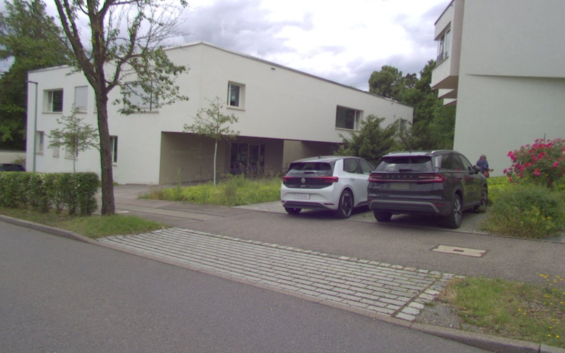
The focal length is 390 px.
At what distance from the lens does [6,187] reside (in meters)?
12.3

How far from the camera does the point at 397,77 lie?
62.6 meters

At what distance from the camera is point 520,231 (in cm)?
761

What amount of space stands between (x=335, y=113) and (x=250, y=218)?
22.4m

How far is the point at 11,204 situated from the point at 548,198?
566 inches

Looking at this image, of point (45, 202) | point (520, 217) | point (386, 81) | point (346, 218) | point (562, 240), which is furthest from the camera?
point (386, 81)

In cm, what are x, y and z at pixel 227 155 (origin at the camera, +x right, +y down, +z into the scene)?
(-380, -140, 2671)

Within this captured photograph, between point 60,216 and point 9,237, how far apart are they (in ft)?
7.42

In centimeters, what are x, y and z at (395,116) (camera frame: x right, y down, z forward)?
(1179, -616, 4071)

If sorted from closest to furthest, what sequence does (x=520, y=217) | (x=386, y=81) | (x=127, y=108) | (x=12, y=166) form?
(x=520, y=217), (x=127, y=108), (x=12, y=166), (x=386, y=81)

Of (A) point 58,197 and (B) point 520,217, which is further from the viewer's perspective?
(A) point 58,197

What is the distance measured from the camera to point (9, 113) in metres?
39.3

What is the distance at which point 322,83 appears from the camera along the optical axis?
29.3m

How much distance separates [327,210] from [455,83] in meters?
14.3

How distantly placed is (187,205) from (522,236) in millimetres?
9644

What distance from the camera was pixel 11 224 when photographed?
31.6ft

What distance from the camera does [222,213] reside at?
11466mm

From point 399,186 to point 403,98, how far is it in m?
45.8

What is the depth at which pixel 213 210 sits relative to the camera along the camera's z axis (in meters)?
12.0

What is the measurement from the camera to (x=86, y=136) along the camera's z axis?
23.0 metres

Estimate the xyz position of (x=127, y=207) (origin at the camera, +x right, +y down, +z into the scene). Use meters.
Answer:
(-5.31, 1.04, 13.44)

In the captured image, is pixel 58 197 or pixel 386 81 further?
pixel 386 81
